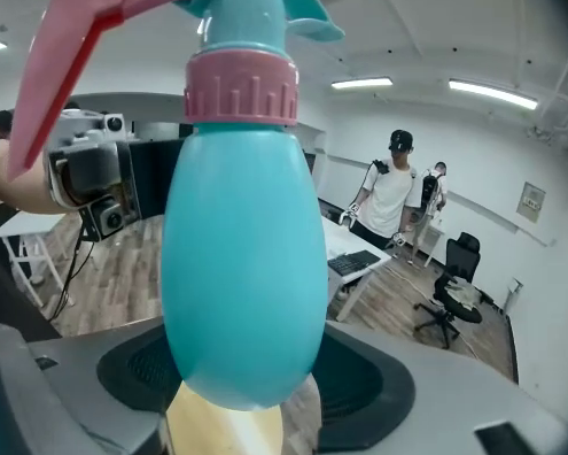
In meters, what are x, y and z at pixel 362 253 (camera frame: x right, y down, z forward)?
(0.540, 0.175, 1.175)

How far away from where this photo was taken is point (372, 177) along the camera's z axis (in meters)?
1.562

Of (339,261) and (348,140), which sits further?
(348,140)

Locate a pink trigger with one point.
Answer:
(76, 60)

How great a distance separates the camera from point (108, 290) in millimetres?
1090

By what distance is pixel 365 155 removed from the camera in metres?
4.691

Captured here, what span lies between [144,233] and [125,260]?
26.47 inches

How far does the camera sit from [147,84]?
2156 mm

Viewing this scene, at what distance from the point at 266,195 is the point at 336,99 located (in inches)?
260.17

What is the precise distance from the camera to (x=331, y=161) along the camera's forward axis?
5.740 meters

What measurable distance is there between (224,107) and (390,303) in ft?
8.561

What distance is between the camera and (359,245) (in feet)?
4.345

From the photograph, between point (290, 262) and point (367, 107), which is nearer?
point (290, 262)

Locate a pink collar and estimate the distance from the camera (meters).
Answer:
[242,87], 0.047 meters

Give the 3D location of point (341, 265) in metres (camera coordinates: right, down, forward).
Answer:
(0.320, 0.210, 0.950)

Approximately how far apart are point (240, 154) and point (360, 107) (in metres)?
6.018

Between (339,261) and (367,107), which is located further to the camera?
(367,107)

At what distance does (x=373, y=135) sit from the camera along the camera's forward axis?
14.321 ft

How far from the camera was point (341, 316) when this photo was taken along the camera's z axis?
5.225 feet
